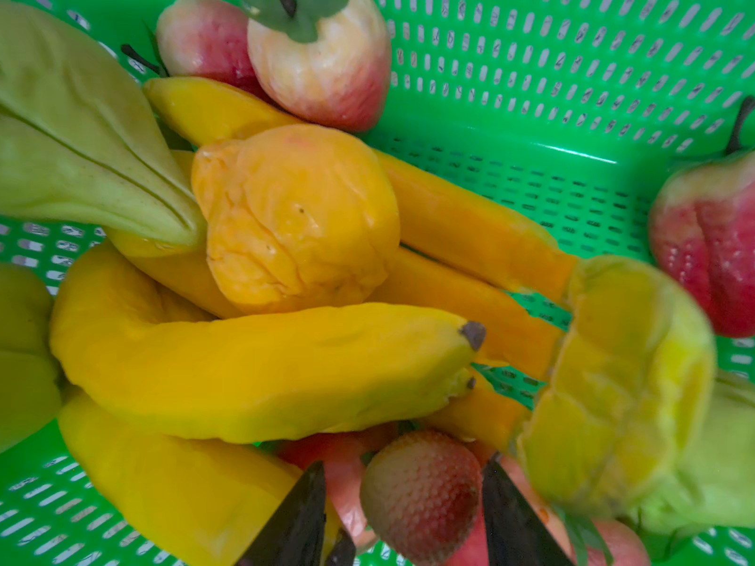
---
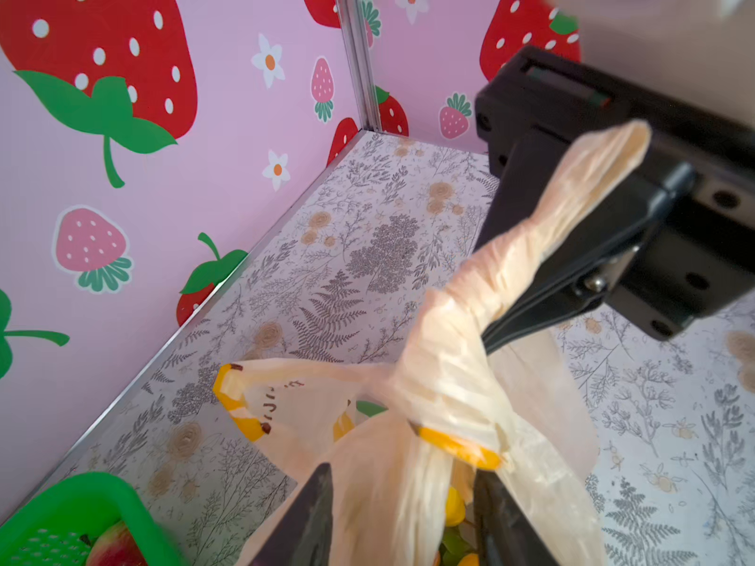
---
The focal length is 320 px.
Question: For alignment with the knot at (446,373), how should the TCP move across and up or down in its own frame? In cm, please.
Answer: 1.0 cm to the right and 4.0 cm up, then it's aligned.

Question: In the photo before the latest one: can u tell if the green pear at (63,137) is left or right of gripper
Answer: Should be left.

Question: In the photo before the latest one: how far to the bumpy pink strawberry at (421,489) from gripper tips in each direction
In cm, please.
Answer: The bumpy pink strawberry at (421,489) is 0.6 cm to the right, 0.1 cm down and 0.2 cm back.

